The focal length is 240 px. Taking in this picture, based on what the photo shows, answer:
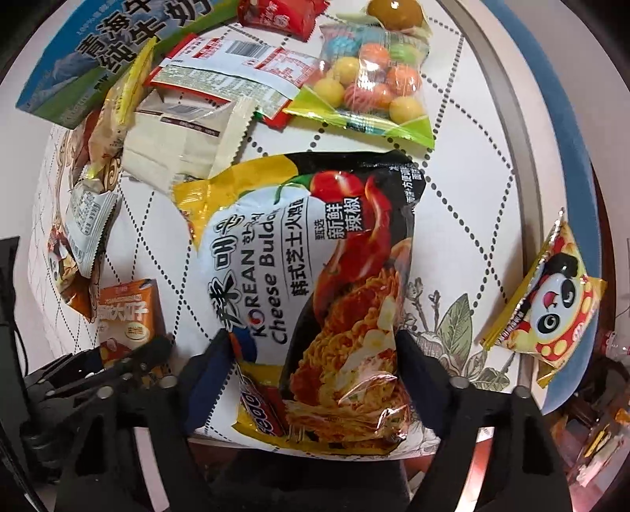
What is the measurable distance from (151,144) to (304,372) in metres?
0.152

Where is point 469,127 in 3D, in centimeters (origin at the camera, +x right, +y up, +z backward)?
(9.1, 7.9, -10.1)

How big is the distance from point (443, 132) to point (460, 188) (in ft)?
0.108

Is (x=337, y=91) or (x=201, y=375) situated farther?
(x=337, y=91)

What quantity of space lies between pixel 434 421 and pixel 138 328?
0.533 ft

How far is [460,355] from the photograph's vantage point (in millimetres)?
110

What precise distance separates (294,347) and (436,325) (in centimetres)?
7.4

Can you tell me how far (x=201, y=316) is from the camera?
0.412ft

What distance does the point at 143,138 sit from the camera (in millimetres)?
111

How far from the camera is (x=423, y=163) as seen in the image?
10.8 centimetres

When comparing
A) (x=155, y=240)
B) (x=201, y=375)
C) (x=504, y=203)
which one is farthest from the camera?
(x=155, y=240)

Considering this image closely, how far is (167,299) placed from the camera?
12.8 centimetres

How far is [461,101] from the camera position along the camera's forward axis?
0.100 m

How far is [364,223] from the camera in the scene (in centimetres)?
8.5

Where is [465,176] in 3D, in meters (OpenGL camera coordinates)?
(0.082, 0.047, -0.104)

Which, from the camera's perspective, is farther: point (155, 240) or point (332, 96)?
point (155, 240)

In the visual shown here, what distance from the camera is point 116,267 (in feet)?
0.447
